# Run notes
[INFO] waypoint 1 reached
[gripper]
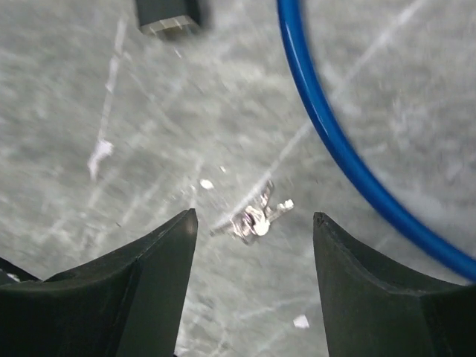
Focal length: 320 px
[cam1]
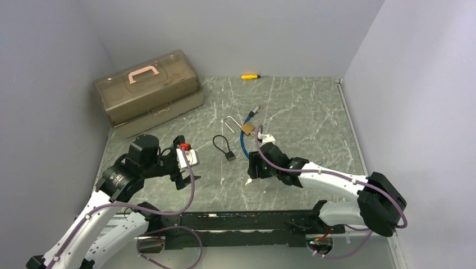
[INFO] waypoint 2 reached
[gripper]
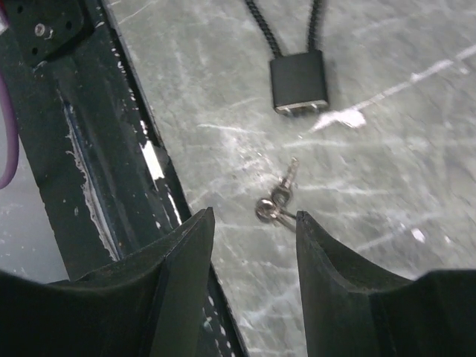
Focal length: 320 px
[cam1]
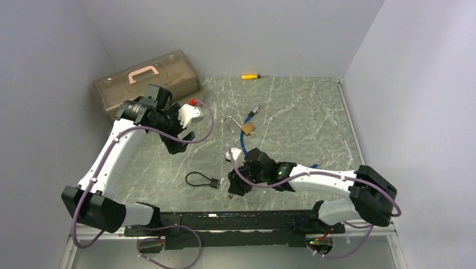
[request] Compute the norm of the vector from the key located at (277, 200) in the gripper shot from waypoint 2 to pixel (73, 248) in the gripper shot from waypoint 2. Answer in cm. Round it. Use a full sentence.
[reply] As the crow flies, the key located at (277, 200) in the gripper shot from waypoint 2 to pixel (73, 248) in the gripper shot from waypoint 2 is 18 cm.
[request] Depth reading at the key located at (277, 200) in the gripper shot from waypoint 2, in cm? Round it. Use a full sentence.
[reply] The picture puts the key located at (277, 200) in the gripper shot from waypoint 2 at a depth of 21 cm.
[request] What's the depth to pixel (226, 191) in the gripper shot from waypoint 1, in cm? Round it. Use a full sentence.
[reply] In camera coordinates, pixel (226, 191) in the gripper shot from waypoint 1 has a depth of 21 cm.
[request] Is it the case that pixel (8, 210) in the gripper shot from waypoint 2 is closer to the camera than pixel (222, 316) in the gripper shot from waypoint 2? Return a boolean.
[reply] False
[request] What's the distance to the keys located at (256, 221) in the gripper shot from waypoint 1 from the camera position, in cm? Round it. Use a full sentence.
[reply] The depth at the keys located at (256, 221) in the gripper shot from waypoint 1 is 20 cm.
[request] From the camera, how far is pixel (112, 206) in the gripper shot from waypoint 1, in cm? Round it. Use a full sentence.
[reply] The distance from the camera to pixel (112, 206) in the gripper shot from waypoint 1 comes out to 24 cm.
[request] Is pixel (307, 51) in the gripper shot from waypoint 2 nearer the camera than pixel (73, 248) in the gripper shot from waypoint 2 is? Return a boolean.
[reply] True
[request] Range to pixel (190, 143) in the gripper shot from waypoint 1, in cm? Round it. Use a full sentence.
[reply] From the lens, pixel (190, 143) in the gripper shot from waypoint 1 is about 21 cm away.
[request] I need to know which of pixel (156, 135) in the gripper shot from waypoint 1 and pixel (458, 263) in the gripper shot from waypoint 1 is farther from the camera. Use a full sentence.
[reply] Between pixel (156, 135) in the gripper shot from waypoint 1 and pixel (458, 263) in the gripper shot from waypoint 1, the one lying at greater depth is pixel (156, 135) in the gripper shot from waypoint 1.
